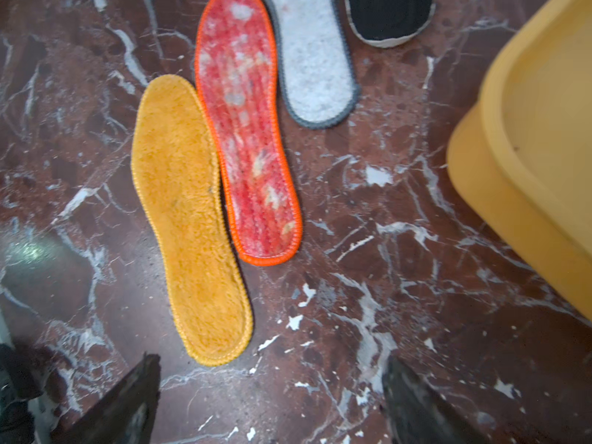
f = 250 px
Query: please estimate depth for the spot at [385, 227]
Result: 7.9 inches
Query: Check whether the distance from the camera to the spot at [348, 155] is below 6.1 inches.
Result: no
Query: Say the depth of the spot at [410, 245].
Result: 7.7 inches
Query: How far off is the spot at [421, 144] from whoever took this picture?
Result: 8.2 inches
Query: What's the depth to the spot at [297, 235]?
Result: 7.7 inches
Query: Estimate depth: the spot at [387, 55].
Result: 8.7 inches
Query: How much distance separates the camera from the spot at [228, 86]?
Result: 8.5 inches
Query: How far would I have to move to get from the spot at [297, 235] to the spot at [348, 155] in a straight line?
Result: 2.9 inches
